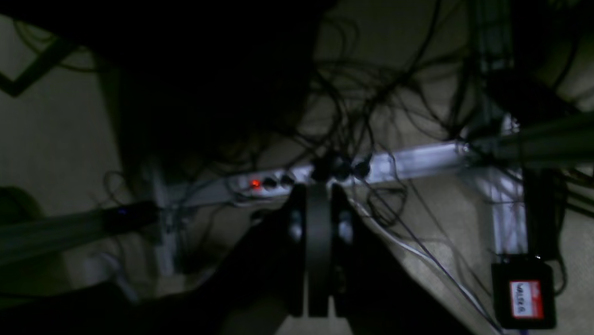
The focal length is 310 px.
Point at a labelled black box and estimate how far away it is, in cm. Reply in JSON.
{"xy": [524, 296], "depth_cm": 61.4}
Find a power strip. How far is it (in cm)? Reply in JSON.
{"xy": [262, 185], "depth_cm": 68.5}
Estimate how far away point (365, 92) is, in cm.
68.0
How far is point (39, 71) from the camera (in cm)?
89.3
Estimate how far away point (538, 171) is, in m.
0.598
